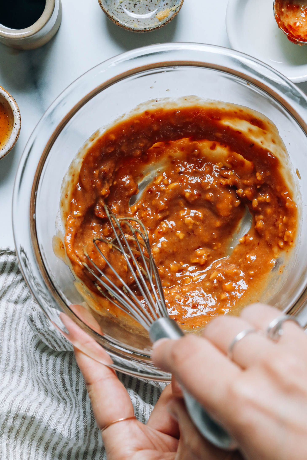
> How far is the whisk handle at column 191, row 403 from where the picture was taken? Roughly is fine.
About 0.34 metres.
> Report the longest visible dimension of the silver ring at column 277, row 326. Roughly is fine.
About 0.02 metres.
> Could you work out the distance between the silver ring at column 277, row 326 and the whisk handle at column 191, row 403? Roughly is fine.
About 0.07 metres.
